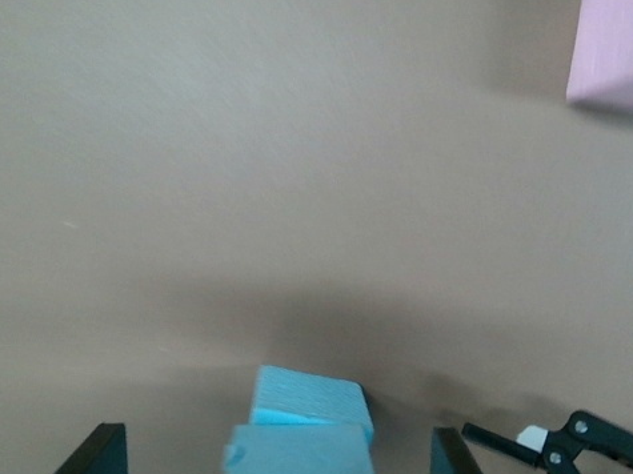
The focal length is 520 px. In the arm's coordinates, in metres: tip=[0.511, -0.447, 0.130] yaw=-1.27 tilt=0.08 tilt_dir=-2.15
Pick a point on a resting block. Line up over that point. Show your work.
Resting block: at (292, 397)
Spot straight below the gripper: (283, 315)
Error right in the picture ≈ 0.004 m
Error up in the picture ≈ -0.034 m
Picture right, in the arm's axes = (cos(yaw), sin(yaw)) = (cos(-1.27), sin(-1.27)) = (0.296, -0.955)
Picture up, in the arm's axes = (-sin(yaw), cos(yaw)) = (0.955, 0.296)
Move = error right × picture right + error up × picture up = 0.004 × (0.296, -0.955) + (-0.034) × (0.955, 0.296) = (-0.031, -0.014) m
New position = tip + move = (0.511, -0.447) + (-0.031, -0.014) = (0.480, -0.461) m
Distance to move = √((-0.031)² + (-0.014)²) = 0.034 m
Lined up already (within 0.02 m)? 0.034 ≥ 0.02, so no
